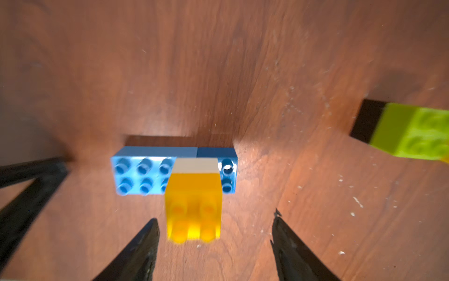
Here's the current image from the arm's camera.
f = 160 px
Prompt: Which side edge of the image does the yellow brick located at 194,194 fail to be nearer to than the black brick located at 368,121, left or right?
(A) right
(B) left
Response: A

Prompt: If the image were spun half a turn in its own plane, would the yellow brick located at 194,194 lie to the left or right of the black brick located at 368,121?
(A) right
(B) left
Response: A

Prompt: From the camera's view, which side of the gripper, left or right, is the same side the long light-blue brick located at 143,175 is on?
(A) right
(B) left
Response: B

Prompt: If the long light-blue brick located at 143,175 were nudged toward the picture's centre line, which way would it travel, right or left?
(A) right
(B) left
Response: A

